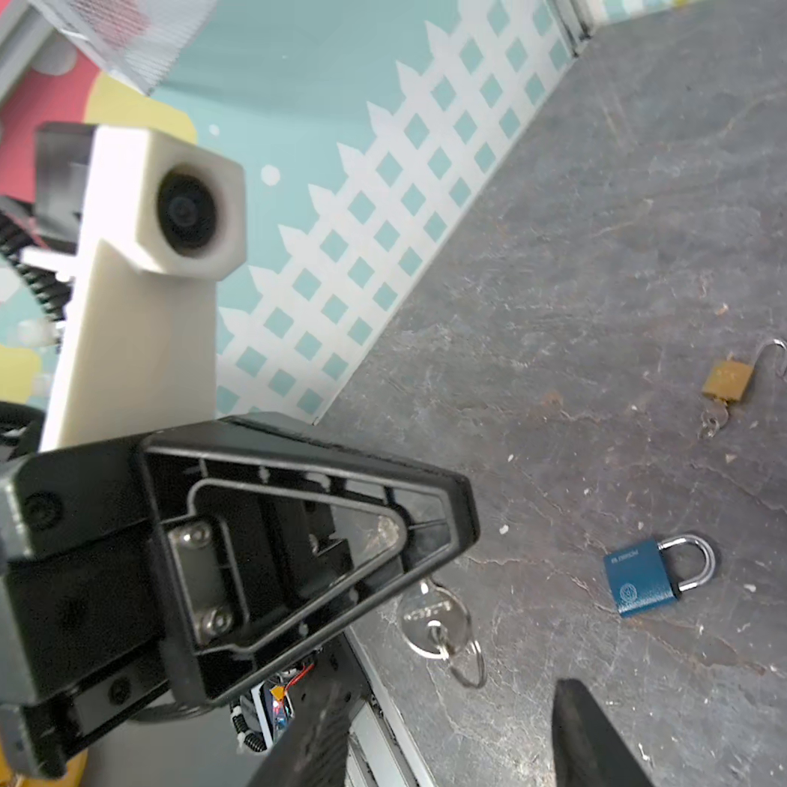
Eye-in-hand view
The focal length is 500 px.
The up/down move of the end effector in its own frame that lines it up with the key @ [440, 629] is 22 cm down.
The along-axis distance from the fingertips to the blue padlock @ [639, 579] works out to 17 cm.
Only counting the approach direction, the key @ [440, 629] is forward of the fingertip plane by 22 cm.
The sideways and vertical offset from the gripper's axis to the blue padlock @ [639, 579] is 12 cm to the right and 12 cm down.
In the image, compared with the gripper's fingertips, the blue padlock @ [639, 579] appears higher.
